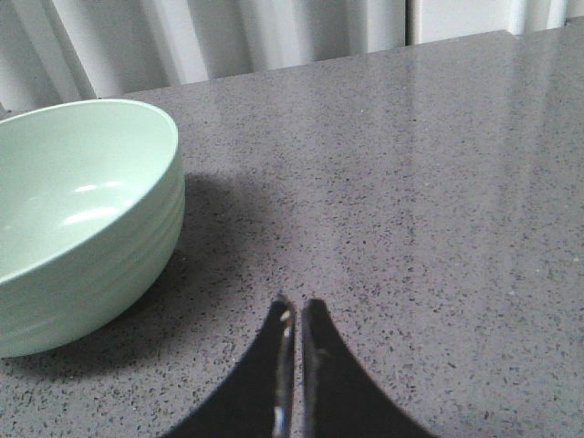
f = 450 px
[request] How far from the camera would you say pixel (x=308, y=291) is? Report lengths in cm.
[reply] The camera is 28.4cm from pixel (x=308, y=291).
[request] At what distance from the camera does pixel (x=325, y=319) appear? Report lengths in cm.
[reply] 10.0cm.
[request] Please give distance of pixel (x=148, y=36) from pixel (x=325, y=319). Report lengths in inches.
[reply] Close to 23.0in.
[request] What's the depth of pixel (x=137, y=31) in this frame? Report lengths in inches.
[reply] Maybe 23.1in.
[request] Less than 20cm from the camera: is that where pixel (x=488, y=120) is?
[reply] No
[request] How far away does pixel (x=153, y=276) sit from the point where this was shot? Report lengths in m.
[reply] Its depth is about 0.268m.
